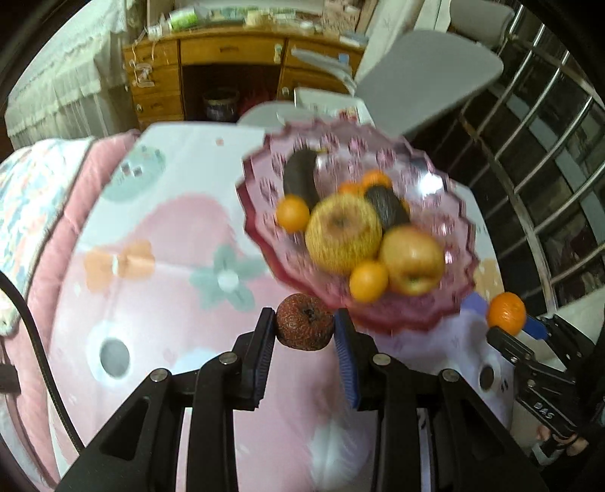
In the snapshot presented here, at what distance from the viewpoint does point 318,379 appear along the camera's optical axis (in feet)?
0.63

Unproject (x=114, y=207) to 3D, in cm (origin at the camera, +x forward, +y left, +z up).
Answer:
(22.7, 24.3, 6.4)

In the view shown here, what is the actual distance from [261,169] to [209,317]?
150mm

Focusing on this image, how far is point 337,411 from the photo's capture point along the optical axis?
180 mm

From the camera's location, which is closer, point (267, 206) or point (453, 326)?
point (267, 206)

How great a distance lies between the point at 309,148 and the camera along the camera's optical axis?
0.809ft

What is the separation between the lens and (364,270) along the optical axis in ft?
0.58

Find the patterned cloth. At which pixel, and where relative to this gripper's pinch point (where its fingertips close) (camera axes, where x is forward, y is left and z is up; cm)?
(151, 302), offset (6.2, 14.8, -1.1)

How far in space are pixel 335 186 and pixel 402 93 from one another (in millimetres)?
422

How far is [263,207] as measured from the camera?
203mm

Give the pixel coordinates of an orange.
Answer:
(506, 313)

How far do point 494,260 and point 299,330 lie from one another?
0.41m

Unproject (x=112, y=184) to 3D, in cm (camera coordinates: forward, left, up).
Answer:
(24.1, 27.1, 10.3)

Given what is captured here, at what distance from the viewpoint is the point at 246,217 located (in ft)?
0.58

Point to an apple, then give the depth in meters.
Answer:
(411, 260), 0.169 meters

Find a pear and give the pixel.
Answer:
(342,231)

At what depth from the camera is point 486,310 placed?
10.34 inches

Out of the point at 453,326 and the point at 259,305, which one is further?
the point at 453,326

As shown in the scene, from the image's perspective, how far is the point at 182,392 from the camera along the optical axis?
6.1cm

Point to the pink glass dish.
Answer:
[446, 302]

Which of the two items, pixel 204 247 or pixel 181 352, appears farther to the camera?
pixel 204 247

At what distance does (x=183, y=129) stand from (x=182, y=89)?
2.903 feet

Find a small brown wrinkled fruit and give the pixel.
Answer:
(304, 327)
